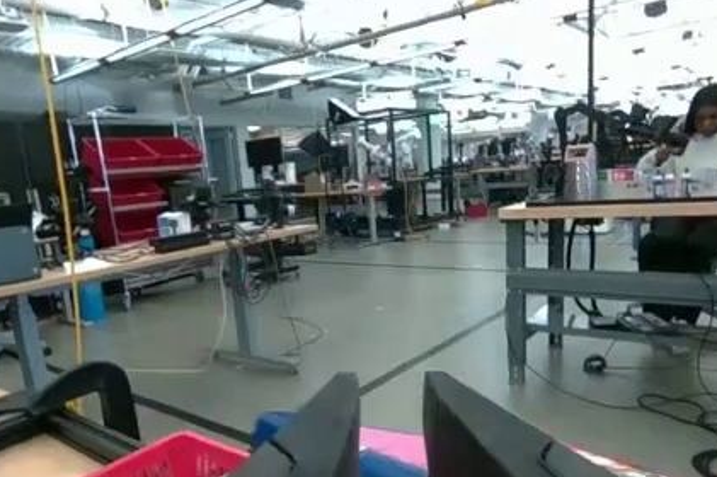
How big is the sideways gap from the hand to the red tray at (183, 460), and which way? Left: 0.11 m.
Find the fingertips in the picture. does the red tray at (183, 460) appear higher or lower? Lower.
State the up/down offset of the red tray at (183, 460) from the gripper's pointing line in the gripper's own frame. Down: 0.16 m.
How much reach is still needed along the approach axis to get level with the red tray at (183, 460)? Approx. 0.19 m.
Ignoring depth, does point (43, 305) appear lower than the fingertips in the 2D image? No.
